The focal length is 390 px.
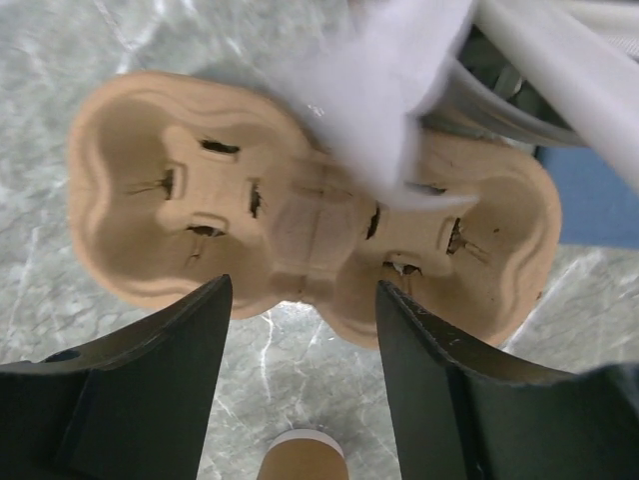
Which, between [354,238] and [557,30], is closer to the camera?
[557,30]

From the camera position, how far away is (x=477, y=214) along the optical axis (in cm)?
20.2

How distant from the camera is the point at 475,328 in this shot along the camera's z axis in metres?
0.193

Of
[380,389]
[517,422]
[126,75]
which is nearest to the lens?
[517,422]

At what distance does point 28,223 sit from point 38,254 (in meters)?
0.022

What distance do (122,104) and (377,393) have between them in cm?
24.2

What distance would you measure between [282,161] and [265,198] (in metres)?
0.027

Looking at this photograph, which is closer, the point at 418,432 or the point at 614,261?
the point at 418,432

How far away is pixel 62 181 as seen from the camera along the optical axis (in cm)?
24.2

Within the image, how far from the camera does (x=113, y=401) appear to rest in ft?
0.220

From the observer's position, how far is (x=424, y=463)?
3.34 inches

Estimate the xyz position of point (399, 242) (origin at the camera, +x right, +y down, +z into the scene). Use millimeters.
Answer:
(46, 0, 219)

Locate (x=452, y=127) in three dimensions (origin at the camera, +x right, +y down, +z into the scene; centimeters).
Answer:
(5.5, -4.7, 16.0)

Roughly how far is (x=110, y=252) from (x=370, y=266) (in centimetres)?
13.1

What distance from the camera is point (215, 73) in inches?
8.54

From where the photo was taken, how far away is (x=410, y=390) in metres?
0.097

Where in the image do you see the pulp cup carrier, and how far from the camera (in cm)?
[201, 200], 21.5 cm

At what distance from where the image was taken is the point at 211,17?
0.207m
